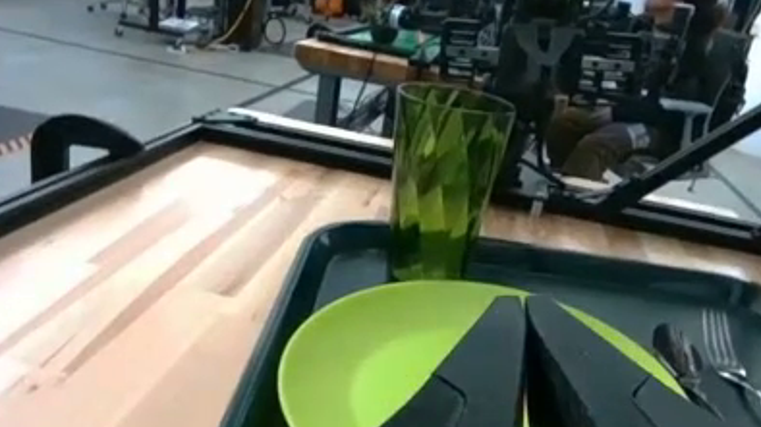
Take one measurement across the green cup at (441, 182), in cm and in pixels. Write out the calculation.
Actual size: about 7.3 cm
Edges: (393, 179), (491, 186)
Apparent size = sqrt((491 - 393)^2 + (186 - 179)^2) = 98 px
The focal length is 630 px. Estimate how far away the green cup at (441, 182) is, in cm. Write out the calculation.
Distance from the camera = focal length * actual size / apparent size = 630 * 7.3 / 98 = 46.9 cm
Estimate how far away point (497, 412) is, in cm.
6.5
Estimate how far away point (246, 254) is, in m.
0.512
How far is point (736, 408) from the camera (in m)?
0.430
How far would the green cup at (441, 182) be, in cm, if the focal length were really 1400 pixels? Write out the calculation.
Distance from the camera = focal length * actual size / apparent size = 1400 * 7.3 / 98 = 104.3 cm
